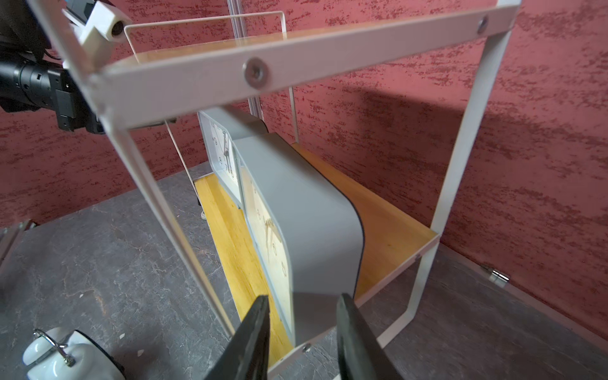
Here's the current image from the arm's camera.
In a straight line, is the grey casing seen at (313, 214) more than 8 cm from where the gripper's fingertips are? (yes/no) No
To get the grey casing seen at (313, 214) to the grey rectangular alarm clock seen at (245, 124), which way does it have to go in the frame: down or up? Up
Say right or left: where is the grey rectangular alarm clock seen at (245, 124) relative to the gripper jaws in the photo? Left
With respect to the camera, is the grey rectangular alarm clock seen at (245, 124) moved farther or closer when it's brought to the grey casing seen at (313, 214)? Closer
